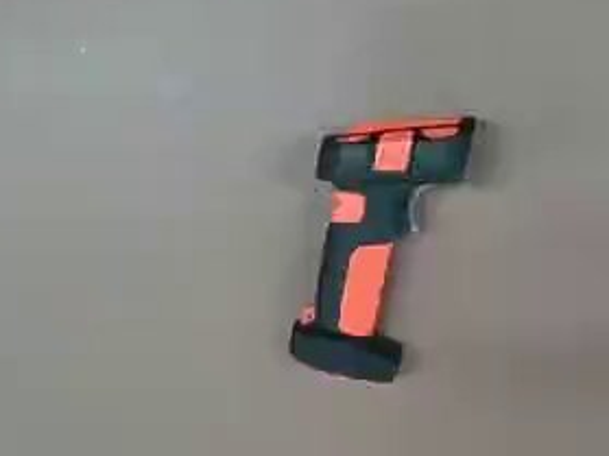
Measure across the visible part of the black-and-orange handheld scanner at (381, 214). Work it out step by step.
Real span ≈ 18.3 cm
Edge pixels: (345, 377), (402, 121)
Span in pixels = √((402 - 345)² + (377 - 121)²) = 262 px
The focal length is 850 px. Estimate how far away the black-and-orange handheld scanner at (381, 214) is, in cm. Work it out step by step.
Distance from the camera = focal length × real span / span in pixels = 850 × 18.3 / 262 = 59.4 cm
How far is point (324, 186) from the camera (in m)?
0.605
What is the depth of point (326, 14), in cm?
58.4
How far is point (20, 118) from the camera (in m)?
0.605
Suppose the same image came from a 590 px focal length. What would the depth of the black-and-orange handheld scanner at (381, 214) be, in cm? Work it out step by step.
Distance from the camera = focal length × real span / span in pixels = 590 × 18.3 / 262 = 41.2 cm
